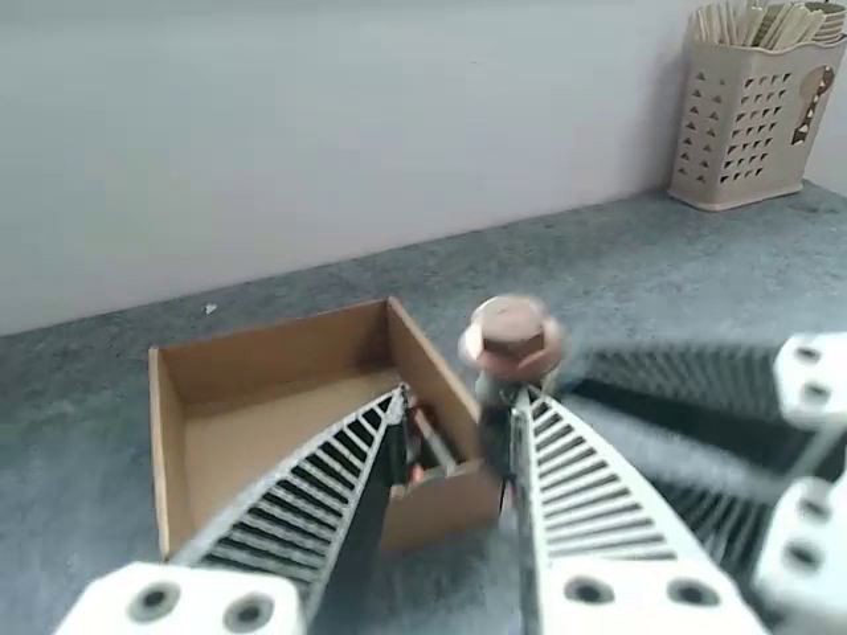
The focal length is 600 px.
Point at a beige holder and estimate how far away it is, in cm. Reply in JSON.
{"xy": [752, 114], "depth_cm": 56.6}
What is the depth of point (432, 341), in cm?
40.8
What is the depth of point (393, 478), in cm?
12.4
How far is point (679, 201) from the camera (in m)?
0.618
